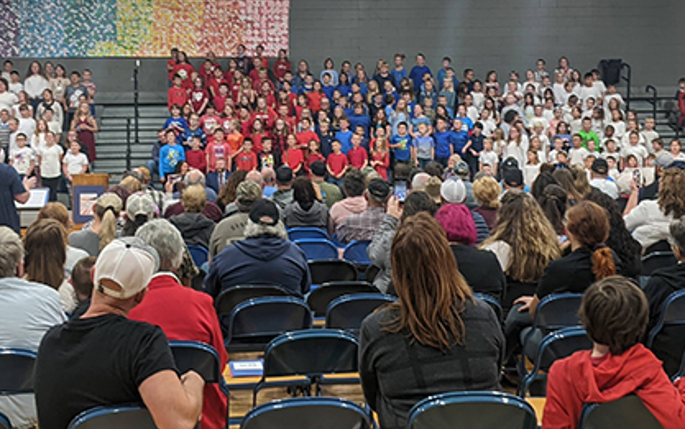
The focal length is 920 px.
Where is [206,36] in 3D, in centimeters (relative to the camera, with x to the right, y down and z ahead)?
(-255, -330, 1712)

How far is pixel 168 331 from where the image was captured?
3.41 m

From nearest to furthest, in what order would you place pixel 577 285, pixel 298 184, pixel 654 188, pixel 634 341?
1. pixel 634 341
2. pixel 577 285
3. pixel 298 184
4. pixel 654 188

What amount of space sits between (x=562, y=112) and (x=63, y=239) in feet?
41.6

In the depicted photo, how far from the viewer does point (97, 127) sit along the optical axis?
1567cm

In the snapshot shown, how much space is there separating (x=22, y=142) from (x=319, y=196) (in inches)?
275

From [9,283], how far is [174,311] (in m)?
0.79

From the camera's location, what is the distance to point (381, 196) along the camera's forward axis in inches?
258

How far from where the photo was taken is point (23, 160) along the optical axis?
1327 centimetres

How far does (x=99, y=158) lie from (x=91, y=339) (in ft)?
43.7

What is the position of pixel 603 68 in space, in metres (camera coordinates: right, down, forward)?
(4.96, -2.78, 17.68)

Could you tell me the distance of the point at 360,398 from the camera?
16.8 ft

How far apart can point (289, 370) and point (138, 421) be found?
1.10 meters

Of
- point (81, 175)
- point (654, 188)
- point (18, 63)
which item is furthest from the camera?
point (18, 63)

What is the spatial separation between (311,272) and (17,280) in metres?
2.21

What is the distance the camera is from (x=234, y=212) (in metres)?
6.41

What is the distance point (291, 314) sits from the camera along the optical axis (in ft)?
14.4

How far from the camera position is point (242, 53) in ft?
55.8

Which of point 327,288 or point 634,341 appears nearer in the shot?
point 634,341

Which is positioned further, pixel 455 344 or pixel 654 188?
pixel 654 188

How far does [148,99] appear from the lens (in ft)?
55.9

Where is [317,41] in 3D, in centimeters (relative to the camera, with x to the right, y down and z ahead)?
(-48, -328, 1755)

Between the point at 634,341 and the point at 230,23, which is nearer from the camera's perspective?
the point at 634,341
